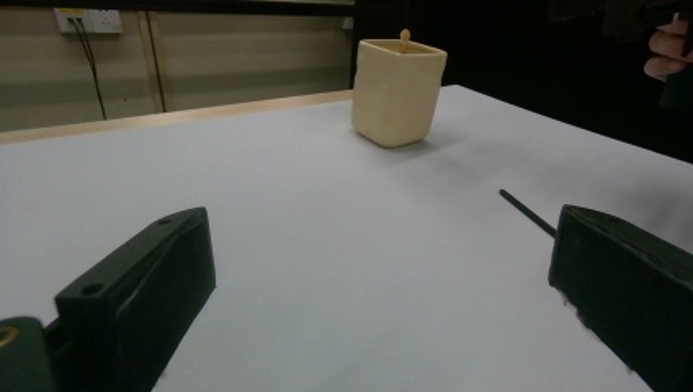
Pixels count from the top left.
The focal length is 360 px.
Checking: how far is the cream square cup near (397, 92) from my camera right now? Reply in plain English. Close to 15.1 inches.
Checking: how far is pixel (185, 136) from my camera right now? Reply in plain English. Close to 15.7 inches.
Checking: how far is pixel (102, 74) from my camera right now? Reply in plain English. Close to 48.0 inches.
Checking: how far is pixel (584, 329) from my camera right now? Reply in plain English. Close to 8.8 inches.
